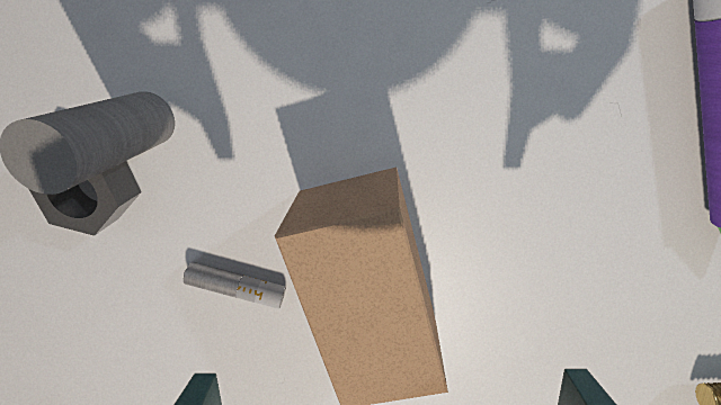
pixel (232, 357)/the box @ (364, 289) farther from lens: Pixel (232, 357)
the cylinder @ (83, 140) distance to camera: 118 millimetres
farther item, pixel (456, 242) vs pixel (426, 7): Pixel (456, 242)
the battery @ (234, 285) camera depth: 184 millimetres
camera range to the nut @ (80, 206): 175 millimetres
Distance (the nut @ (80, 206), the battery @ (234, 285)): 72 millimetres
